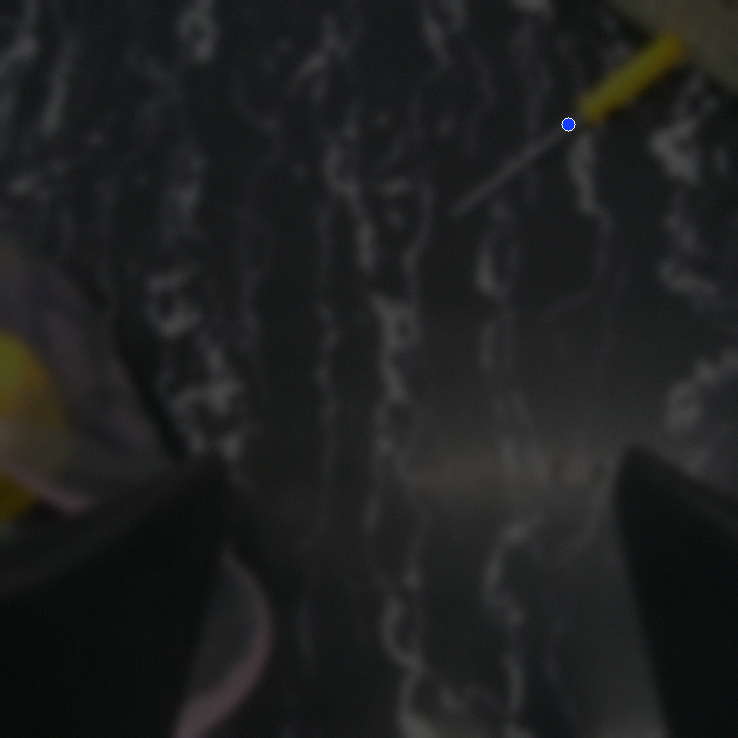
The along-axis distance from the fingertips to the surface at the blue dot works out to 277 millimetres.
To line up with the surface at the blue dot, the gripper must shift right.
